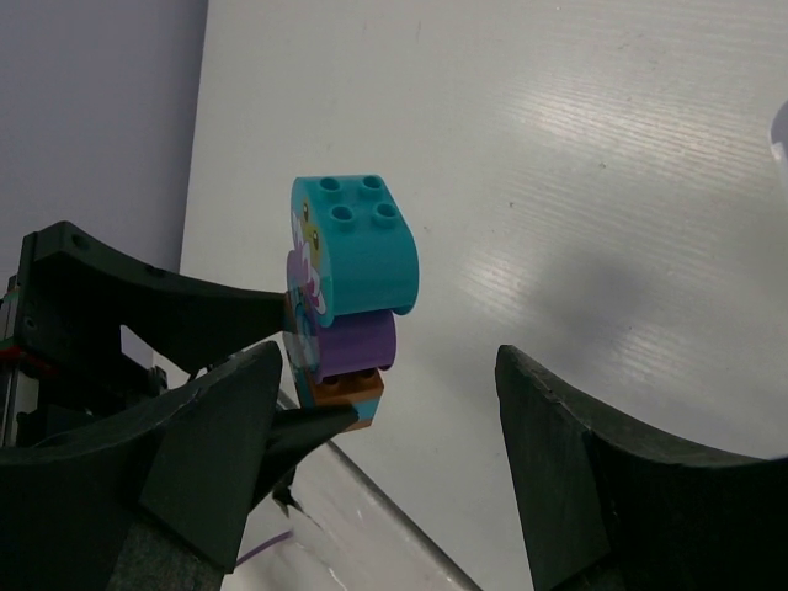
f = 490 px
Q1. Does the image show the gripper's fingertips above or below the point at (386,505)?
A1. above

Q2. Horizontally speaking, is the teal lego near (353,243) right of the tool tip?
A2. no

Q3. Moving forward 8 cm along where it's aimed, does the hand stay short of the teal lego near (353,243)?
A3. no

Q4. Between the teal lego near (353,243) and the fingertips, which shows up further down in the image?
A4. the fingertips

